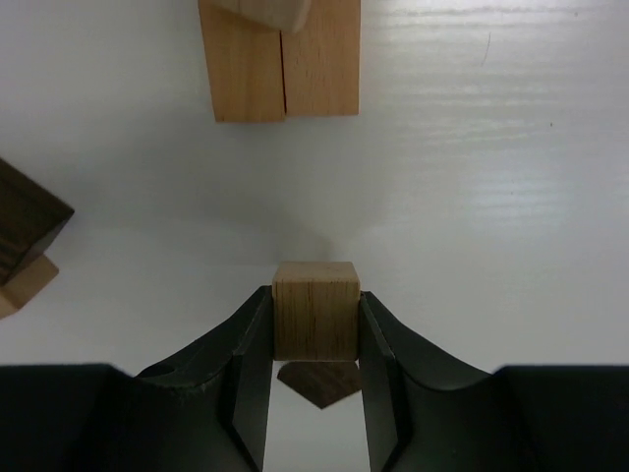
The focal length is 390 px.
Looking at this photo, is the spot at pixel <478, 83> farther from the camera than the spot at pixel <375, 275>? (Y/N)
N
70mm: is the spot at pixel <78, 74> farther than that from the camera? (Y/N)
Y
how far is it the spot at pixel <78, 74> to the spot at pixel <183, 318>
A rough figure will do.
118mm
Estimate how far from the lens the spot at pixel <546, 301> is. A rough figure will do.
184mm
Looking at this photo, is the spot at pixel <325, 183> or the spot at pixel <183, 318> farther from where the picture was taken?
The spot at pixel <183, 318>
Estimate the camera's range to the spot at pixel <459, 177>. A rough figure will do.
155mm
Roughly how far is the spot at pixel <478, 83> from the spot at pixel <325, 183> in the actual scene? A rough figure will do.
67mm
